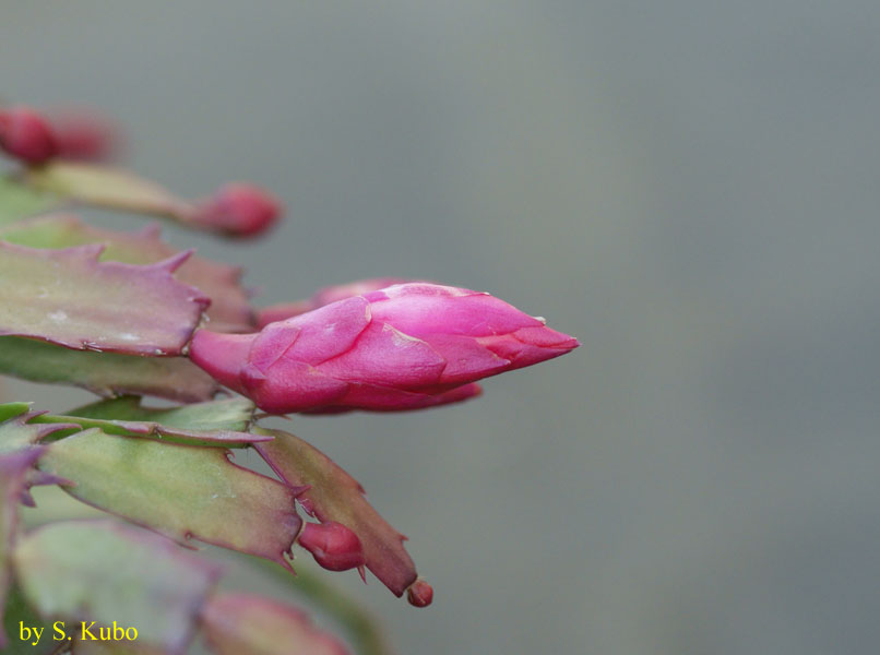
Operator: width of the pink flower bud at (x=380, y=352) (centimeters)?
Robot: 1.1
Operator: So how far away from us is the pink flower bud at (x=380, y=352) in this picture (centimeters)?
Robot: 11.6
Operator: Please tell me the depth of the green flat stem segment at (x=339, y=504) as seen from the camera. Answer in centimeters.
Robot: 12.5
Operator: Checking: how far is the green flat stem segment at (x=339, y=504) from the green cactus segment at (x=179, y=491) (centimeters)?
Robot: 1.6
